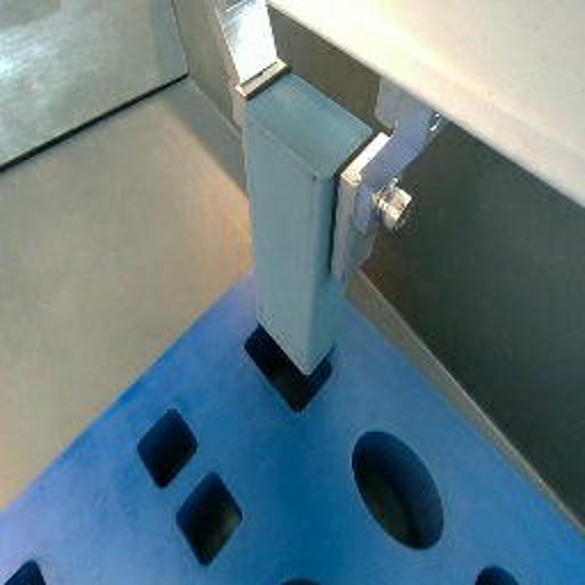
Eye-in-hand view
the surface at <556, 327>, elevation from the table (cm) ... 6
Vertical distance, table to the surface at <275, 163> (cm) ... 14
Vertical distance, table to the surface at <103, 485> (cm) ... 5
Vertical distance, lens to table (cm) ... 22
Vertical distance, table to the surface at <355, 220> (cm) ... 14
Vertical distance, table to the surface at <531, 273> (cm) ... 7
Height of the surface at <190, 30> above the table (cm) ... 4
